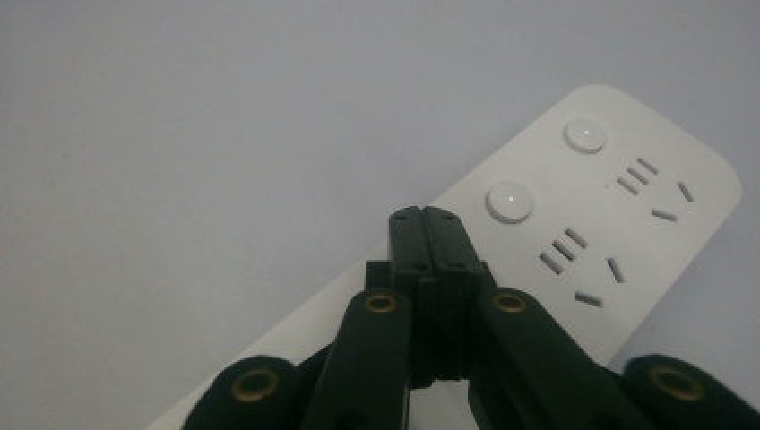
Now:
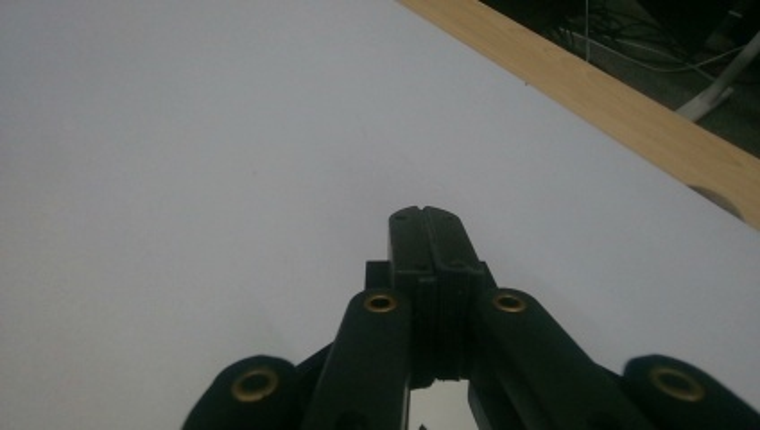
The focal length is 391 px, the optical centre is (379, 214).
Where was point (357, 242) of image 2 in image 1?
[459, 82]
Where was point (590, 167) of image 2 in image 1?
[730, 22]
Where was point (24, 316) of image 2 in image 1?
[107, 128]
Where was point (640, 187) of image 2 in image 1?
out of view
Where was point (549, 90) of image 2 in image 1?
out of view
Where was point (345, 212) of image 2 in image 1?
[443, 52]
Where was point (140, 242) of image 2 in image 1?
[221, 68]
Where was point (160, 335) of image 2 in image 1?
[249, 155]
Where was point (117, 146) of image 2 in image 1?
out of view
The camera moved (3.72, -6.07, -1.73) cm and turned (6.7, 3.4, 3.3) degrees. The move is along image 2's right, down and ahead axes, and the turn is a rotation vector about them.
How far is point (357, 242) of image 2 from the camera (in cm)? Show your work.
In image 1: (459, 82)
Lens distortion: small
With the camera's turn undone = (459, 82) rotated by (-6.7, -3.4, -3.3) degrees = (427, 129)
Parallax in y = 129 - 242 = -113 px
Pixels from centre = 129 - 214 = -85 px
Depth = (focal length * move down - pixels from centre * move ahead) / parallax = (391 * (-6.07) - (-85) * (-1.73)) / (-113) = (-2373.37 - 147.05) / (-113) = -2520.42 / (-113) = 22.3 cm
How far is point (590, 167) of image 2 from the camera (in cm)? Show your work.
In image 1: (730, 22)
Lens distortion: small
With the camera's turn undone = (730, 22) rotated by (-6.7, -3.4, -3.3) degrees = (666, 66)
Parallax in y = 66 - 167 = -101 px
Pixels from centre = 66 - 214 = -148 px
Depth = (focal length * move down - pixels from centre * move ahead) / parallax = (391 * (-6.07) - (-148) * (-1.73)) / (-101) = (-2373.37 - 256.04) / (-101) = -2629.41 / (-101) = 26.0 cm
